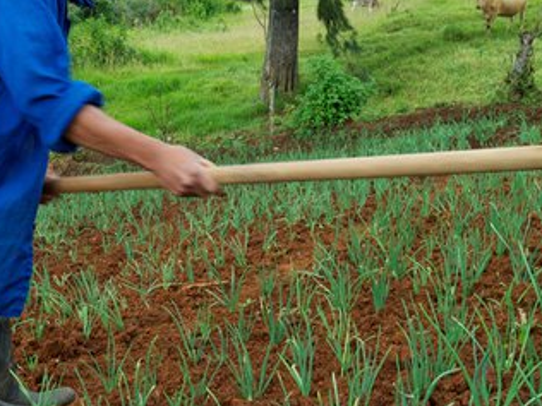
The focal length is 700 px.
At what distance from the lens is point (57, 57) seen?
5.80ft

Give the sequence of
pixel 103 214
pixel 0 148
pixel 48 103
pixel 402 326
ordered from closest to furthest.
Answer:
1. pixel 48 103
2. pixel 0 148
3. pixel 402 326
4. pixel 103 214

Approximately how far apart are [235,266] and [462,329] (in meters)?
1.49

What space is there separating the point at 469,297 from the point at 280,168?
1.10 m

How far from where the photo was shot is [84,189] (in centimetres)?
233

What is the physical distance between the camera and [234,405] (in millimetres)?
2171

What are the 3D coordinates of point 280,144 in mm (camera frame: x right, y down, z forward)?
(98, -827, 9975)

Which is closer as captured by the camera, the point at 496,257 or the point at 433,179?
the point at 496,257

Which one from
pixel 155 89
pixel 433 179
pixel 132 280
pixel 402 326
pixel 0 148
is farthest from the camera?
pixel 155 89

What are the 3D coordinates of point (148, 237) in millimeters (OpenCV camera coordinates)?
(-791, 219, 4372)

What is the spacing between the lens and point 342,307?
8.21 ft

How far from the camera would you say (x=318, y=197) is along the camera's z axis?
408cm

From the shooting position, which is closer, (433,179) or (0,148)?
(0,148)

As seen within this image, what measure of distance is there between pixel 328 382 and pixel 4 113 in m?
1.32

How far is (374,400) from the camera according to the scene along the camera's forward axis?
7.00 feet

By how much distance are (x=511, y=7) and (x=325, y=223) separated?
11.8m

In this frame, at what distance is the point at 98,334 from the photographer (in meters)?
3.02

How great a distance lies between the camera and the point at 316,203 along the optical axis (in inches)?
157

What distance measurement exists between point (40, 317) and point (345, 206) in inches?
71.9

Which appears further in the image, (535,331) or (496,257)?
(496,257)

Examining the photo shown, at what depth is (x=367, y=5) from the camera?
20905mm

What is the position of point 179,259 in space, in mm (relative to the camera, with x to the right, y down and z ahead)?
(-505, 306, 3725)

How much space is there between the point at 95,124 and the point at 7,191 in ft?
1.76
